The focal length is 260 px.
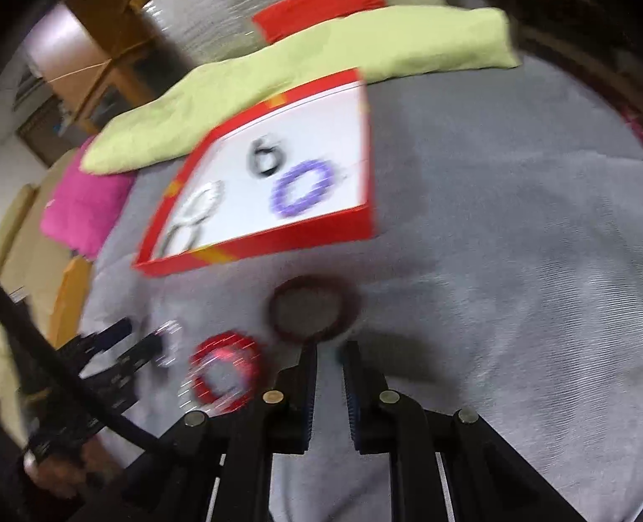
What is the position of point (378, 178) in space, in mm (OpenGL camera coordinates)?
(44, 64, -188)

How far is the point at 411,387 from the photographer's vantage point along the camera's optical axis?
0.355 ft

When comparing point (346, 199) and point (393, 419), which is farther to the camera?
point (346, 199)

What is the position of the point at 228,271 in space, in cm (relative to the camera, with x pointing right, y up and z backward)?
(-7.5, -0.8, -20.0)

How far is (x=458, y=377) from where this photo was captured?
10.1 cm

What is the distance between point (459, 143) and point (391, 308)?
6.18 inches

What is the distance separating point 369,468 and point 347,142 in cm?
24.8

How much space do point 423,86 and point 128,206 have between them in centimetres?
61.5

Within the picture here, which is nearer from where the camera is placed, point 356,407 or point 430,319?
point 356,407

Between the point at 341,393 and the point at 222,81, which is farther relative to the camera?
the point at 222,81

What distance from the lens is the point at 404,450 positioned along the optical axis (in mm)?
51

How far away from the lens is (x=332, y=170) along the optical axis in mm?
202

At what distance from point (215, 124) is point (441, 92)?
34.0 centimetres

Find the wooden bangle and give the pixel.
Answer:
[310, 308]

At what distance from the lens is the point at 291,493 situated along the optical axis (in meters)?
0.100

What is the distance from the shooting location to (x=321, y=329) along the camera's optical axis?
5.64 inches

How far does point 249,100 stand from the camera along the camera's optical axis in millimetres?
337

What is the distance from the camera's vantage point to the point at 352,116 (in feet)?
0.812
